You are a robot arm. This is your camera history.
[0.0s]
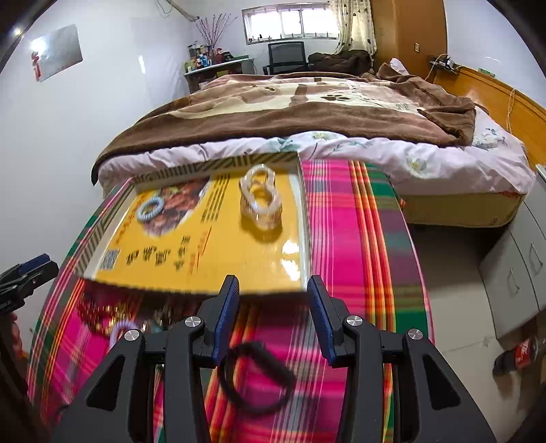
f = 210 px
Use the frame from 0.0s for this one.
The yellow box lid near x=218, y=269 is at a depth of 22.1 centimeters.
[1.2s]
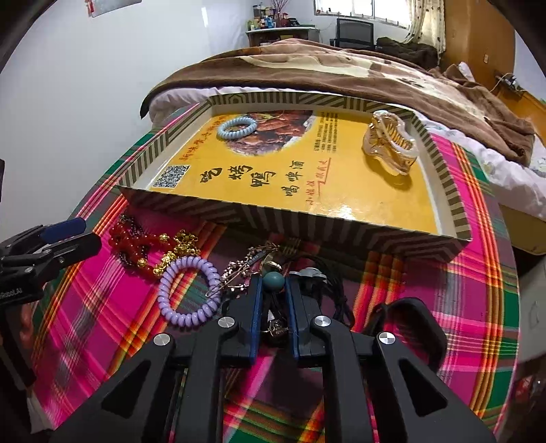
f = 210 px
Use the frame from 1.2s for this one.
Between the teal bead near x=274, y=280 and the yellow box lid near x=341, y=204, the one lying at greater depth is the yellow box lid.
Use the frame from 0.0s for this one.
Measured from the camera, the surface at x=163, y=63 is 144.2 centimeters away.
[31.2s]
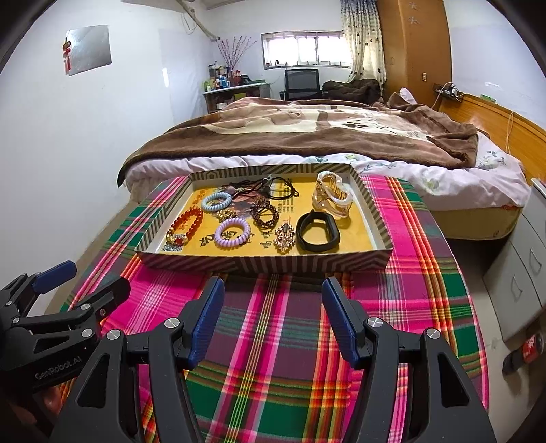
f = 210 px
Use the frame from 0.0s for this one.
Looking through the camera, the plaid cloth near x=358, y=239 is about 22.8 centimeters away.
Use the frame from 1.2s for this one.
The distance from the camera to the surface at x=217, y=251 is 15.9 centimeters.
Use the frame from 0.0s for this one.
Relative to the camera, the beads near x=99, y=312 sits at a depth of 18.4 centimeters.
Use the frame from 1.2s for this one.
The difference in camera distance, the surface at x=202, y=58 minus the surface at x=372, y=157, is 110.1 centimeters.
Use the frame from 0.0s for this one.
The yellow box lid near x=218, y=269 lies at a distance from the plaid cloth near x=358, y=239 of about 16.1 centimeters.
